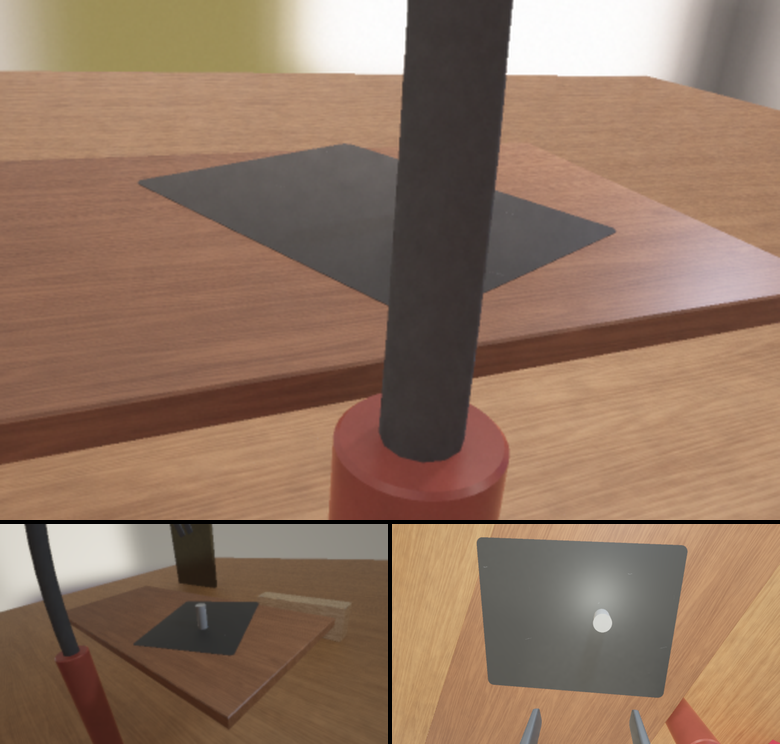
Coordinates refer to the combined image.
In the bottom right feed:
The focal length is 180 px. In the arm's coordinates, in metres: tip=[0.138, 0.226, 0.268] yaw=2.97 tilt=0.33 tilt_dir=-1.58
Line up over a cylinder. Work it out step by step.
Cylinder: pixel (602, 621)
Spot straight below the gripper: (594, 626)
Offset right in the picture ~ 0.014 m
Offset up in the picture ~ 0.025 m
Picture right, in the arm's axes = (cos(yaw), sin(yaw)) = (cos(2.97), sin(2.97)) = (-0.985, 0.171)
Picture up, in the arm's axes = (-sin(yaw), cos(yaw)) = (-0.171, -0.985)
Move = offset right * picture right + offset up * picture up = 0.014 * (-0.985, 0.171) + 0.025 * (-0.171, -0.985) = (-0.018, -0.022) m
Goal = tip + move = (0.138, 0.226) + (-0.018, -0.022) = (0.120, 0.204) m
Distance to move = sqrt((-0.018)**2 + (-0.022)**2) = 0.028 m
Lined up before moving (within 0.02 m)? 0.028 >= 0.02, so no
